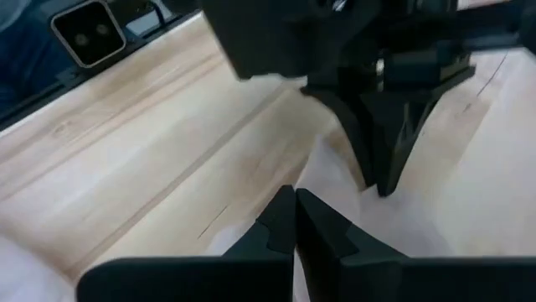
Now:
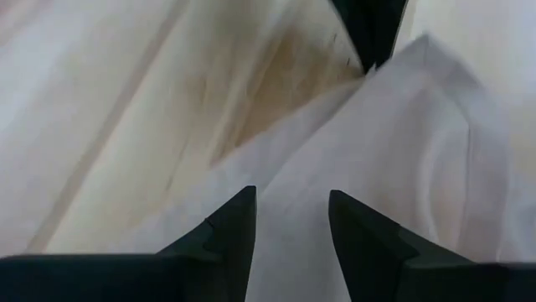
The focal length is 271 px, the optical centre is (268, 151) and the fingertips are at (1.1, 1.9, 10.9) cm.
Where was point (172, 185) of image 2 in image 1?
[201, 233]
